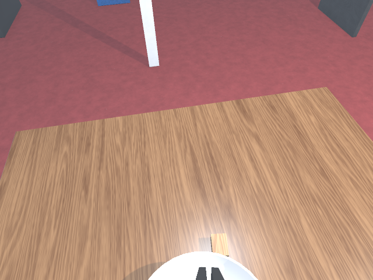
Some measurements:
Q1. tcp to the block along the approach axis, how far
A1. 25.5 cm

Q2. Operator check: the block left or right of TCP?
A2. right

